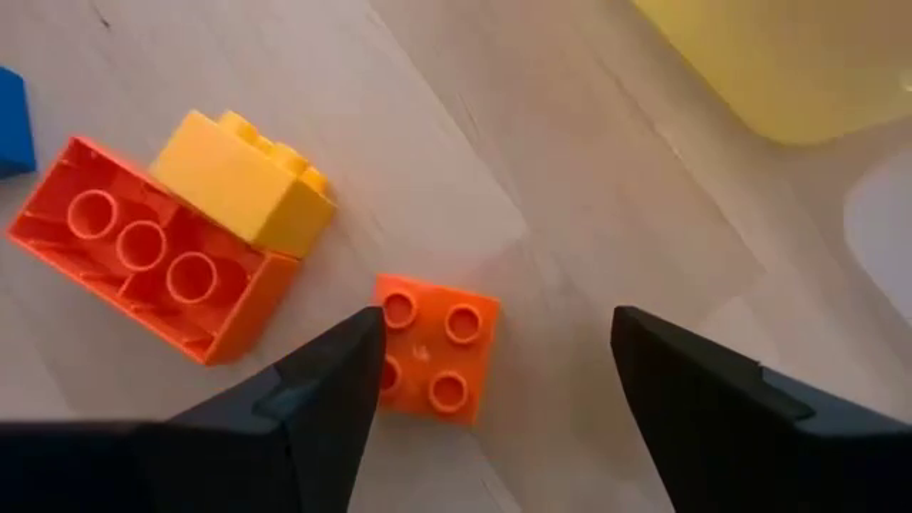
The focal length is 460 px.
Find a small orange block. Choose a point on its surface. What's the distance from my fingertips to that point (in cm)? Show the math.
Where the fingertips would meet: pixel (500, 334), depth ≈ 10.9 cm
Small orange block: pixel (438, 318), depth ≈ 12.1 cm
Ahead = object depth - fingertip depth = 12.1 - 10.9 = 1.2 cm
Right of the fingertips ≈ -1.5 cm
Down from the fingertips ≈ -0.2 cm
Straight-line distance = √(ahead² + right² + down²) = √(1.2² + (-1.5)² + (-0.2)²) = 1.9 cm
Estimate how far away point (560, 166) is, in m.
0.14
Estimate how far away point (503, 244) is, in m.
0.13
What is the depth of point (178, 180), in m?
0.11
